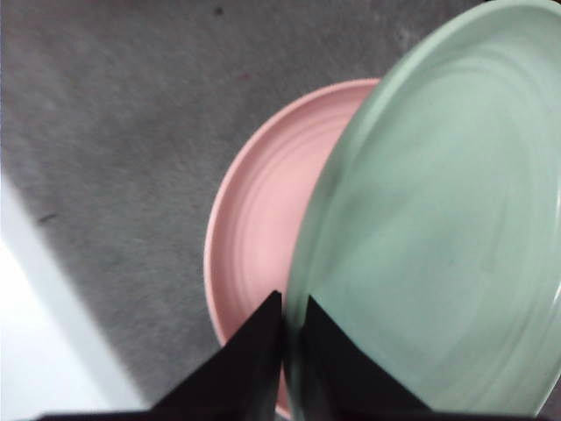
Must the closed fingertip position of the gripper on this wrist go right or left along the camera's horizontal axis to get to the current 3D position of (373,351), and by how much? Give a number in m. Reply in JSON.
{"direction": "right", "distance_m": 0.029}

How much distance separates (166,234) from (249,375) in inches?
6.65

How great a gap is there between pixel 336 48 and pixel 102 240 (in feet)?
0.615

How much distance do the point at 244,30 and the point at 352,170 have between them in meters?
0.181

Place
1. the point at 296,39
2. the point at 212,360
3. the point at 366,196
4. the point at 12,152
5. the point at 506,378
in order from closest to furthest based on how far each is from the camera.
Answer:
the point at 212,360
the point at 366,196
the point at 506,378
the point at 12,152
the point at 296,39

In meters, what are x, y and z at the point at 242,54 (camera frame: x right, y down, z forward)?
(-0.028, -0.097, 0.248)

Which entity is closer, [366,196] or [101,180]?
[366,196]

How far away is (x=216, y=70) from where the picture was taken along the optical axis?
244 millimetres

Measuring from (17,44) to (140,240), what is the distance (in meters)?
0.131

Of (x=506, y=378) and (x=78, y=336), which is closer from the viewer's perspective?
(x=506, y=378)

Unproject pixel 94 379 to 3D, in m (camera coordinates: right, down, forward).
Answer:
(-0.107, 0.094, 0.221)

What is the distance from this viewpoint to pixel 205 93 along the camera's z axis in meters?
0.242

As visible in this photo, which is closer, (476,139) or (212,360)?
(212,360)

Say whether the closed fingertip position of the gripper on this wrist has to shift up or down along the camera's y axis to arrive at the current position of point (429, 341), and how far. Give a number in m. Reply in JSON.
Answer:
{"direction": "down", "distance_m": 0.021}

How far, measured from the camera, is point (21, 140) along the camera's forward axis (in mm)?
220

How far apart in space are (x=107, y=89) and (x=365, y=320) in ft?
0.643

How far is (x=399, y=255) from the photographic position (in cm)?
13.0

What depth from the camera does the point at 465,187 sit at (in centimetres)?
13.7

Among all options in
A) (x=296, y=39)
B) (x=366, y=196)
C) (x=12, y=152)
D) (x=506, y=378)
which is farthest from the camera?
(x=296, y=39)

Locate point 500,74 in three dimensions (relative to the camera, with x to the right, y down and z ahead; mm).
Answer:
(69, -44, 129)

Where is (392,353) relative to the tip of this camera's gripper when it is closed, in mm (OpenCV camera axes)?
(37, 22, 19)

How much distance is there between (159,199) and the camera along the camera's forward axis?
0.763 feet

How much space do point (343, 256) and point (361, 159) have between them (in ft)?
0.096

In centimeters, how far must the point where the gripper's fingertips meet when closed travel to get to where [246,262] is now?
10.8

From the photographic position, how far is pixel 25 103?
0.728ft

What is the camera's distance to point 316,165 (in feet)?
0.800

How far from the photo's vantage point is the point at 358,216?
117mm
